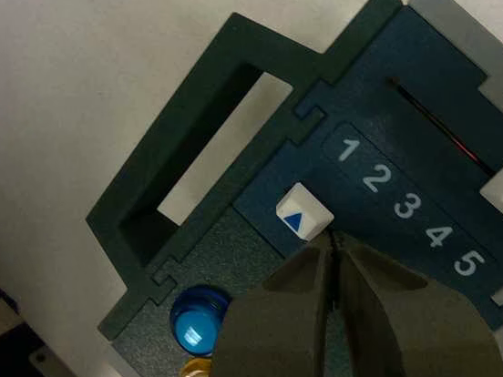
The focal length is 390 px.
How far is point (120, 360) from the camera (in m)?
0.186
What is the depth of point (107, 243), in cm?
17.4
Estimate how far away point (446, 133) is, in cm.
13.2
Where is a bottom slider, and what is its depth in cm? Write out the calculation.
Location: (304, 212)
Edge pixels: (288, 227), (317, 198)
Apparent size = √((317 − 288)² + (227 − 198)²) = 41 px
Physical size ≈ 1.5 cm
Depth = focal length × physical size ÷ apparent size = 390 × 1.5 ÷ 41 = 14.3 cm
